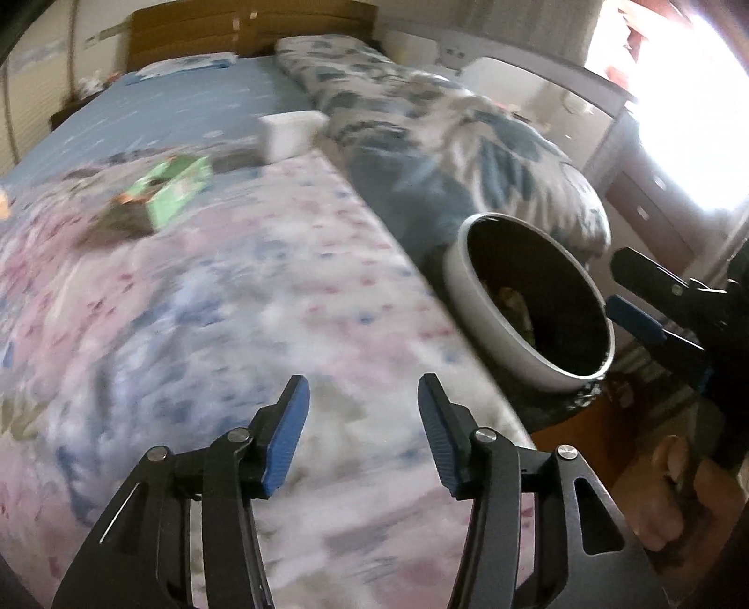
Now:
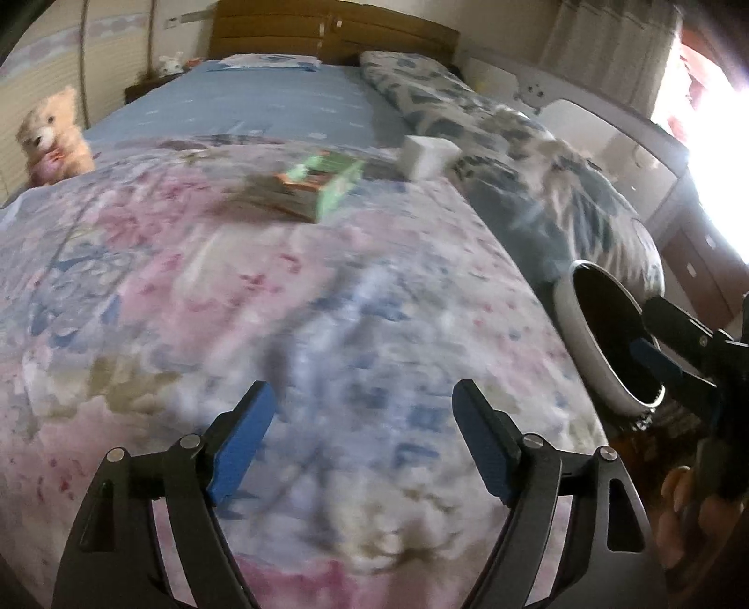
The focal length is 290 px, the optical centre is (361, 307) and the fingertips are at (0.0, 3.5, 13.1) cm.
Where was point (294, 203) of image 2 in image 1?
[135, 220]
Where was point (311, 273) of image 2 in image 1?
[141, 288]
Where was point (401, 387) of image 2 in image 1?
[206, 398]
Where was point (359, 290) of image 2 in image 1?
[177, 297]
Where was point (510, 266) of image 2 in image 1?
[376, 234]
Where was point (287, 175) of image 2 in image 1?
[128, 193]
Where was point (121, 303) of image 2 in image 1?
[14, 346]
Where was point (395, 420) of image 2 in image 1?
[199, 435]
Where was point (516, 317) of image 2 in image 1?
[373, 295]
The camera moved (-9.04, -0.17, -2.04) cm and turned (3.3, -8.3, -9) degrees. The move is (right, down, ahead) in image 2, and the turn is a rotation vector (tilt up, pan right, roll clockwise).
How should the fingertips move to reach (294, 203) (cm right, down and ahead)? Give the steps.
Same point in image 1: (135, 220)
Lens distortion: too large to triangulate
Depth by eye ≈ 22.8 cm
Right of the camera ≈ -5.6 cm
Down from the camera ≈ -8.7 cm
Offset = (right, down, depth) - fingertips = (-5.6, -8.7, 22.8) - (0.0, 3.5, 13.1) = (-5.6, -12.2, 9.7) cm
Would closing now pinch that exact spot? no
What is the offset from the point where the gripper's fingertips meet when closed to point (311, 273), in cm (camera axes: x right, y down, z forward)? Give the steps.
Same point in image 1: (141, 288)
Lens distortion: too large to triangulate
Depth by eye ≈ 19.9 cm
Right of the camera = (x - centre x) × depth / focal length = (311 - 361) × 19.9 / 290 = -3.4 cm
Down from the camera = (y - centre y) × depth / focal length = (273 - 307) × 19.9 / 290 = -2.3 cm
Offset = (right, down, depth) - fingertips = (-3.4, -2.3, 19.9) - (0.0, 3.5, 13.1) = (-3.4, -5.8, 6.8) cm
Would closing now pinch that exact spot? no
